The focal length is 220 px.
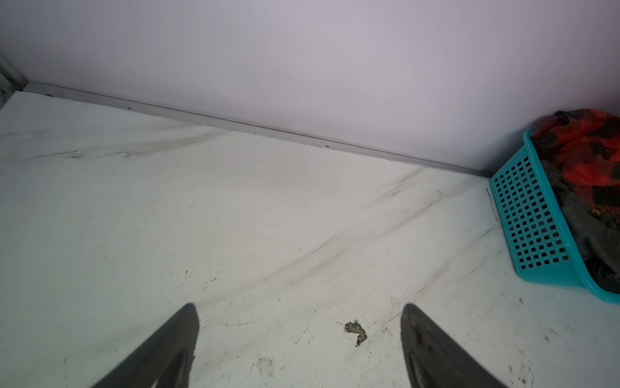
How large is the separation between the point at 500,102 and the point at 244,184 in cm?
42.3

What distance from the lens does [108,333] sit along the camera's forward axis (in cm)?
23.8

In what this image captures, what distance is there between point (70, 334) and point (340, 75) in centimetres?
43.4

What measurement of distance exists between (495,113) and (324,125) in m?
0.285

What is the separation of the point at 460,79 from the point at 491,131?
0.486 ft

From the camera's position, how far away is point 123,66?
1.043 feet

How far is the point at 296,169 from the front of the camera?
381 millimetres

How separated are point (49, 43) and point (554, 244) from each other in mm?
767

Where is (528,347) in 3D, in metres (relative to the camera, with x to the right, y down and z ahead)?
(0.333, 0.219, 0.356)

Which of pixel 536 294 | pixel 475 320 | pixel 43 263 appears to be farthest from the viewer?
pixel 536 294

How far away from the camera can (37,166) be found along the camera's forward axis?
28.3 centimetres

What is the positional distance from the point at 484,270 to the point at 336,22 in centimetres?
43.0

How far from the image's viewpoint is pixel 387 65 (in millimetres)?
314

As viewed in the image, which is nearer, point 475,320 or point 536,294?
point 475,320

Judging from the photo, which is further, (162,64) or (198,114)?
(198,114)

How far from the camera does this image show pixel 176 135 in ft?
1.149

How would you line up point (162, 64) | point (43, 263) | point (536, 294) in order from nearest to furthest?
point (43, 263) → point (162, 64) → point (536, 294)

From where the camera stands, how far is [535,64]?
0.309 meters

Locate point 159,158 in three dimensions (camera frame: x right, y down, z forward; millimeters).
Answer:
(-226, -51, 328)

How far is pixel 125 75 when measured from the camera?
12.94 inches

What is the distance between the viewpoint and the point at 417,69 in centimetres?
31.9

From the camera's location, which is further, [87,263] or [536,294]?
[536,294]

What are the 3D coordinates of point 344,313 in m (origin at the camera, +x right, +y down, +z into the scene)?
(0.046, 0.150, 0.308)
